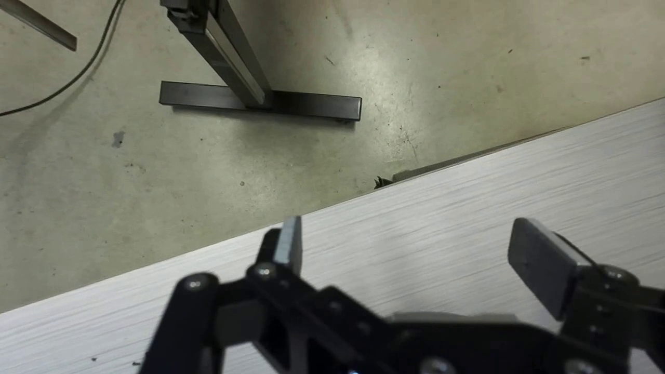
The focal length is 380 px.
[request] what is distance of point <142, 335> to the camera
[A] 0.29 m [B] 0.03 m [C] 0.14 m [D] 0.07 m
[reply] A
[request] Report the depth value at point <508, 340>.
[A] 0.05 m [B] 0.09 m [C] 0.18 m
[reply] B
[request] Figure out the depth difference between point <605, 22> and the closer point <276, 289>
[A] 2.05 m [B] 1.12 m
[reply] B
